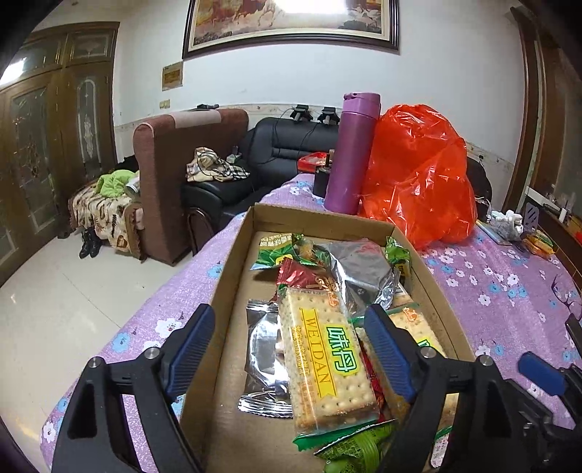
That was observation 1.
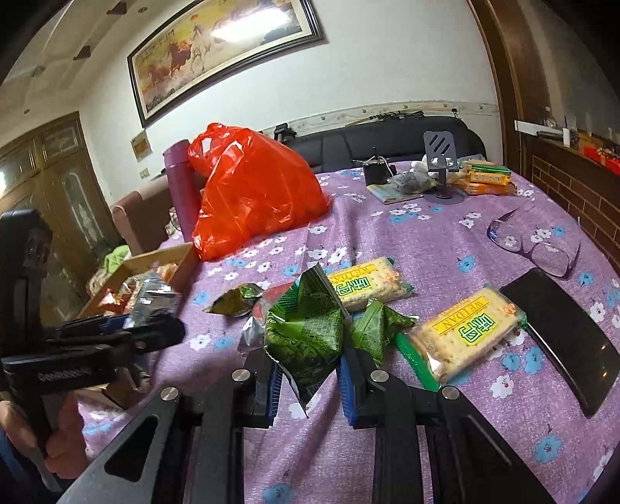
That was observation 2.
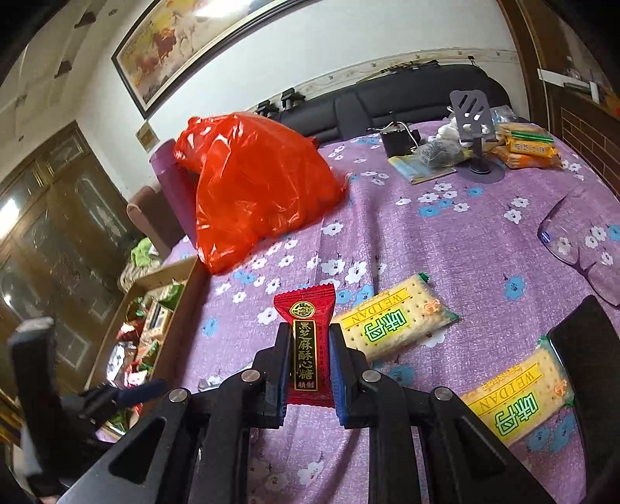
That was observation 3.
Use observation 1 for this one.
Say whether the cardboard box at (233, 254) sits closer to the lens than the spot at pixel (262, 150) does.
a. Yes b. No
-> a
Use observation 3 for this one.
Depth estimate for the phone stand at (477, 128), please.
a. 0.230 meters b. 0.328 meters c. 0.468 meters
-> a
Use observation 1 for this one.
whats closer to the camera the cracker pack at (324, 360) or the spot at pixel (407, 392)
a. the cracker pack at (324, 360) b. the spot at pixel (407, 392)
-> b
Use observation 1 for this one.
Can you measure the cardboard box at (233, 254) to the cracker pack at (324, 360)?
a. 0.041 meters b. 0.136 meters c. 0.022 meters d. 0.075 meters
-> b
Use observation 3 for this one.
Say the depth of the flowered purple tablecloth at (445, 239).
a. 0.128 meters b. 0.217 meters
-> b
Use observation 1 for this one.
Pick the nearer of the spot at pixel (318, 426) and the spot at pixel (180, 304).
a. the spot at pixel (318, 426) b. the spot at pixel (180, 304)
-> a
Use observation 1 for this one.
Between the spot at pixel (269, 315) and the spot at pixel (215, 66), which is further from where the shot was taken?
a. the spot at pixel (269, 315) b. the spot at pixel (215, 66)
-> b
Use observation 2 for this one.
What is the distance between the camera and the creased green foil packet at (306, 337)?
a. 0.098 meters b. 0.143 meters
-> a
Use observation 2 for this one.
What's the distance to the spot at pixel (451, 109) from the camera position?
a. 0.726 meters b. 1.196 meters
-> b
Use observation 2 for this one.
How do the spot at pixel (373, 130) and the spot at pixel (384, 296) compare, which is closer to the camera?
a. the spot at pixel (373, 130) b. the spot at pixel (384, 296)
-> b
